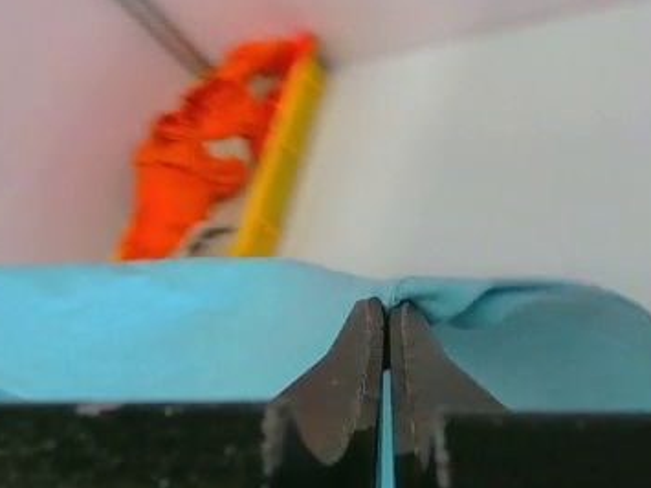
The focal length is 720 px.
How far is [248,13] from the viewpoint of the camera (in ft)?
3.286

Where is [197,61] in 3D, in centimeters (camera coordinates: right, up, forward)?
(-19.7, 28.5, 110.1)

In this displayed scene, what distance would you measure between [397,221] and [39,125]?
48.9cm

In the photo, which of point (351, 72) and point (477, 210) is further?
point (351, 72)

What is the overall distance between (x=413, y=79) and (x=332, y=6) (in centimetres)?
18.1

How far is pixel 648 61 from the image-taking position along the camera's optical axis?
0.635 m

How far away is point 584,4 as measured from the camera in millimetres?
732

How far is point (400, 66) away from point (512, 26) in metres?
0.152

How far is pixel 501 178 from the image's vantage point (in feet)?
2.214

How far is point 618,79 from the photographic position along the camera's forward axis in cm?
64.7

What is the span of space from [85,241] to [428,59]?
0.510 m

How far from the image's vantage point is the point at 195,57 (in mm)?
1097

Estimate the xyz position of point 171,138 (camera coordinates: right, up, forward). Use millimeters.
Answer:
(-204, 144, 961)

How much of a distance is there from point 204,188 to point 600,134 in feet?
1.638

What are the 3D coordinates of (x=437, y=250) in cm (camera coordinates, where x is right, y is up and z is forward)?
(10.8, -0.4, 68.2)

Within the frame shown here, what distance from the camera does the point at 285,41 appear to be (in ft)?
3.217

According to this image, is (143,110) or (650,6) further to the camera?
(143,110)

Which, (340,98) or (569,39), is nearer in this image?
(569,39)

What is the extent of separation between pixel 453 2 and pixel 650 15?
10.41 inches

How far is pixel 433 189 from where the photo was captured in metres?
0.726

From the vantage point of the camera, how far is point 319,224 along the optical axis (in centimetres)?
81.2
